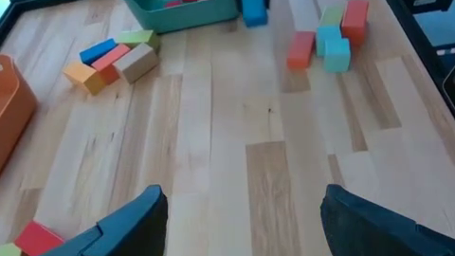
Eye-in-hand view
<question>Taking x to grow rightward, would the offset dx = x_centre - x_object for the cube at (337, 56) be negative or positive?</question>
<answer>negative</answer>
<question>A curtain drawn across the picture starting from the right side would cover which first, the blue block at (253, 7) or the cube at (337, 56)?</question>
<answer>the cube</answer>
<question>To crop this photo so the red block at (356, 11) is cut out but the blue block at (253, 7) stays in, which side should be trimmed: right or left?</question>
<answer>right</answer>
<question>Suppose the picture is drawn on a screen starting at its bottom row. Which shows up first, the red block at (356, 11) or the cube at (337, 56)?</question>
<answer>the cube</answer>
<question>From the camera's view, to sweep the red block at (356, 11) away from the gripper, do you sweep to the left?</question>
<answer>no</answer>
